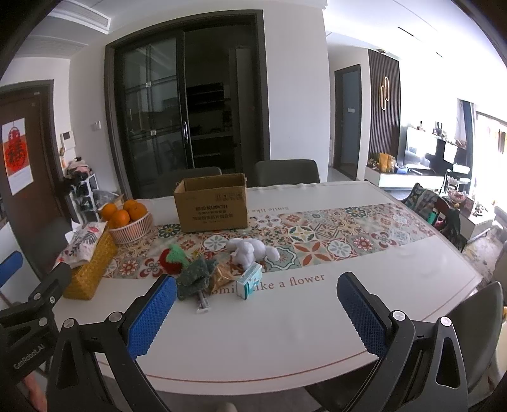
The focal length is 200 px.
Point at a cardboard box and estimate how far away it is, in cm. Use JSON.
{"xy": [212, 202], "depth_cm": 59.5}
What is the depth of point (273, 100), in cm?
146.2
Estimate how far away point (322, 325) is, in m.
0.33
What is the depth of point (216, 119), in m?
3.32
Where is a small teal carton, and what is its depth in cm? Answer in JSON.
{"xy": [245, 285], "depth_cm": 38.5}
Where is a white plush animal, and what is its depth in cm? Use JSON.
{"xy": [247, 251], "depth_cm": 46.8}
